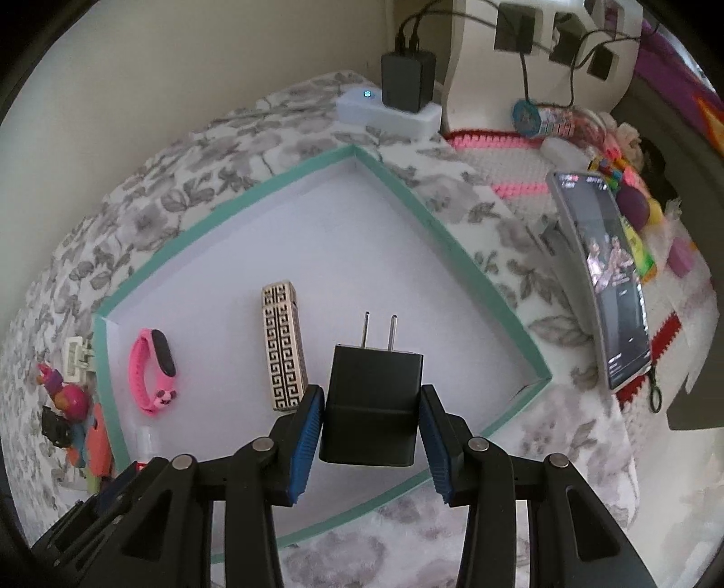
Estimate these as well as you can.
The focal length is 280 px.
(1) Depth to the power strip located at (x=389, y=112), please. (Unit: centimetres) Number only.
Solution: 22.8
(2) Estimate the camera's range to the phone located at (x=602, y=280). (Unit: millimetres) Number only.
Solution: 135
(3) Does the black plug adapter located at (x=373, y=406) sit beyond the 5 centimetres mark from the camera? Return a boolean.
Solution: true
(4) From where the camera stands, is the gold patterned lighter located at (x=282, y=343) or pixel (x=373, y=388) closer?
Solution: pixel (x=373, y=388)
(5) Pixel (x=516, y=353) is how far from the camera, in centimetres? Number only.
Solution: 15.5
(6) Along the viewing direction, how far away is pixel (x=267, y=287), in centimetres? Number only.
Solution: 17.4
